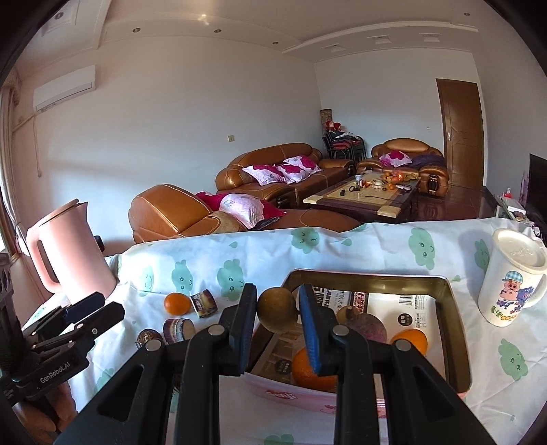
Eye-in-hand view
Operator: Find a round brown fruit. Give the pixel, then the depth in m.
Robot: (277, 314), 0.1 meters
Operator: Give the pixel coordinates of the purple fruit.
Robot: (366, 329)
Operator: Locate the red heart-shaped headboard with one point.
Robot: I can't tell, because I don't see any red heart-shaped headboard.
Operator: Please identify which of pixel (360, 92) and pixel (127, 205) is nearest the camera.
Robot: Going with pixel (127, 205).
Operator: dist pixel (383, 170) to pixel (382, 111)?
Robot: I'd say 1.5 meters.
